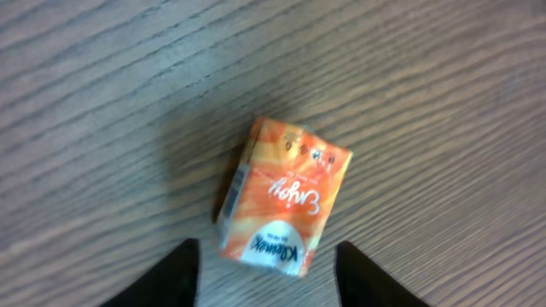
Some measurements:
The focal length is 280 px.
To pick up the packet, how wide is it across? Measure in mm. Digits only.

54

